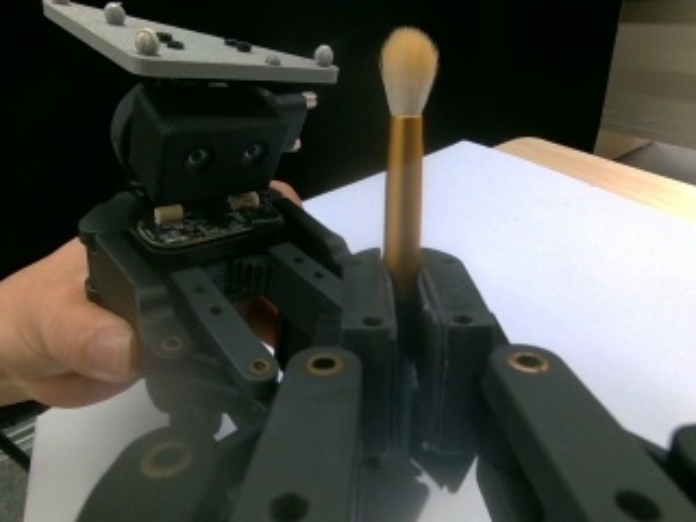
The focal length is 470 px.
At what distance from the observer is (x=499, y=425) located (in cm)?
7.0

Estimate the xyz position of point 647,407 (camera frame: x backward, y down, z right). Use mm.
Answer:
(-249, 79, 161)

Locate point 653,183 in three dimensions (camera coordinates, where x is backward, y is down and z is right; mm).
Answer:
(-476, -79, 314)

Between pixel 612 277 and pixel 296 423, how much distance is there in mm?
346

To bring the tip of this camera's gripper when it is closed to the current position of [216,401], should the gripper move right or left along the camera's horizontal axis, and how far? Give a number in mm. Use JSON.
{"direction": "left", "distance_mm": 43}

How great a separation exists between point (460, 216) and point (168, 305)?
14.09 inches

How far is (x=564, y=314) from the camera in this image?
0.318 m

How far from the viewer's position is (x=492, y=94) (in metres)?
1.080

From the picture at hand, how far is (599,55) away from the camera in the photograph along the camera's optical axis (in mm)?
1138

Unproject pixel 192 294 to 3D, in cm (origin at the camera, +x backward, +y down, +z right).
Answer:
(-13.1, 0.9, -4.3)

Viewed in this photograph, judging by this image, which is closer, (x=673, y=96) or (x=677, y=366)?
(x=677, y=366)

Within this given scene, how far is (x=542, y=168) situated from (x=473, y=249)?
6.65 inches

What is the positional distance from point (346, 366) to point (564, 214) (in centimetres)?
40.5

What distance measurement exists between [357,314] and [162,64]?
0.097 metres

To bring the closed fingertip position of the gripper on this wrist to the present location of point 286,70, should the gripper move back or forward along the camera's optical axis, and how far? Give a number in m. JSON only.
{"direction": "forward", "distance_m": 0.042}

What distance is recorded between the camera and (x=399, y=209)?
9.5cm

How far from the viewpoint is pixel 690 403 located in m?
0.246

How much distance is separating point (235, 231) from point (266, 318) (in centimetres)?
4.9

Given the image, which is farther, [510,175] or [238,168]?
[510,175]

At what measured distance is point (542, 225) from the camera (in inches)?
16.23

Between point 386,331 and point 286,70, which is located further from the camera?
point 286,70

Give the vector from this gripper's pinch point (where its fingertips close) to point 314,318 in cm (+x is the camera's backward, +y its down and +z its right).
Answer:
(-4.9, 1.3, -2.3)

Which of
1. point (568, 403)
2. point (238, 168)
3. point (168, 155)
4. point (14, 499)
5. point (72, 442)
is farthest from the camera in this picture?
point (14, 499)

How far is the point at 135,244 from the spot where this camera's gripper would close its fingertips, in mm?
86

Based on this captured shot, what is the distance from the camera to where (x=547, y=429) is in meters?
0.054

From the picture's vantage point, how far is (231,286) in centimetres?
16.8

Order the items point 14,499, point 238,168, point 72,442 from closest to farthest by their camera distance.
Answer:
point 238,168 < point 72,442 < point 14,499
